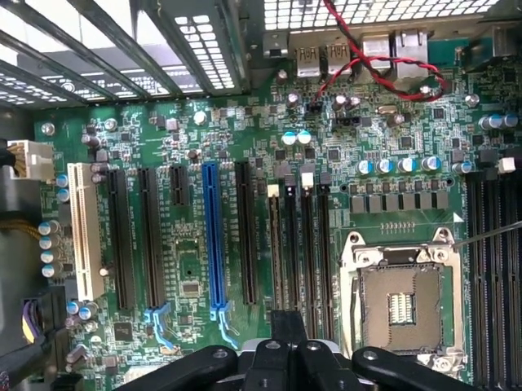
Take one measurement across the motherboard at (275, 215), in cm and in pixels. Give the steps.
Physical size: about 27.5 cm
Edges: (46, 220), (469, 211)
Size in the image = sqrt((469 - 46)^2 + (220 - 211)^2) = 423 px
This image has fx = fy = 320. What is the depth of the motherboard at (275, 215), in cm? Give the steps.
Distance = focal length * physical size / size in the image = 320 * 27.5 / 423 = 20.8 cm
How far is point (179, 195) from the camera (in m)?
0.198
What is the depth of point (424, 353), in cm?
20.4
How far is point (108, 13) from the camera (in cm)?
10.7
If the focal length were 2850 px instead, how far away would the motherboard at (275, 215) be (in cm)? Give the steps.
Distance = focal length * physical size / size in the image = 2850 * 27.5 / 423 = 185.3 cm
